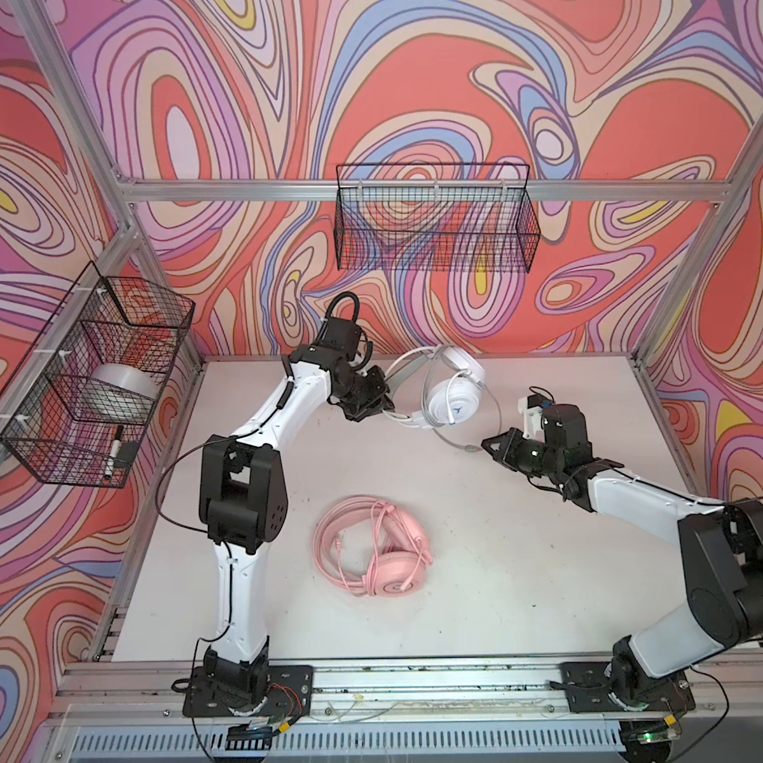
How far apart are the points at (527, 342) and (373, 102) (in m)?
0.69
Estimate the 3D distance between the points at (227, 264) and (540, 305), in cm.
76.2
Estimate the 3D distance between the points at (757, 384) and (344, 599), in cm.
86.3
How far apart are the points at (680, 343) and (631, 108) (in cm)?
55.3
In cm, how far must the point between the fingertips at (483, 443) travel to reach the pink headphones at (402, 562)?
28.4
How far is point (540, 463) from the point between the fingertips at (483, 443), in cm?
14.6
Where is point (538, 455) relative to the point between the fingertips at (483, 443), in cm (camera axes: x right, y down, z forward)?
6.9, 0.9, -13.2
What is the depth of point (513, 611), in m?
0.83
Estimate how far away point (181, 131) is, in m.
0.86
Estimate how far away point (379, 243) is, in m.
1.05
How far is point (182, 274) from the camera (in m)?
1.07
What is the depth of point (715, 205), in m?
0.96
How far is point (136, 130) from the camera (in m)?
0.85
